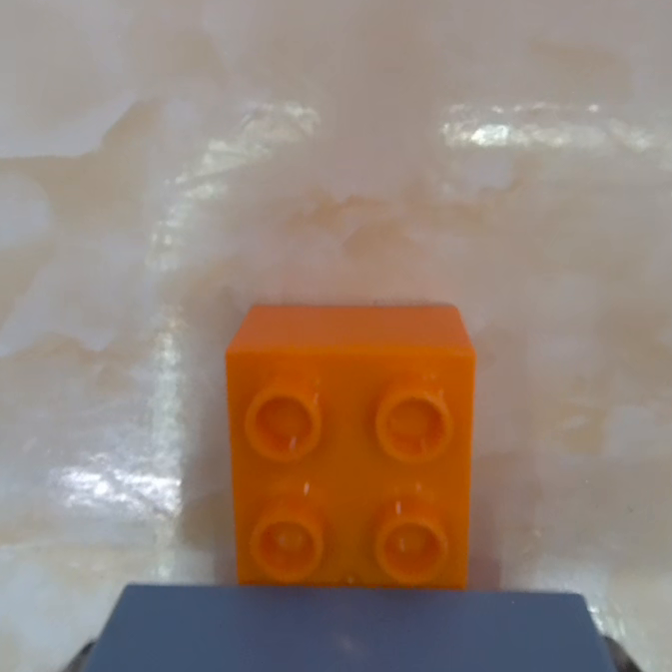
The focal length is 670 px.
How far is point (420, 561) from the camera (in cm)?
8.4
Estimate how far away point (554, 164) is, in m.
0.09
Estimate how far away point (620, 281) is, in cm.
9.3
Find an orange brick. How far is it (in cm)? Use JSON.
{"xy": [351, 384], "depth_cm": 7.9}
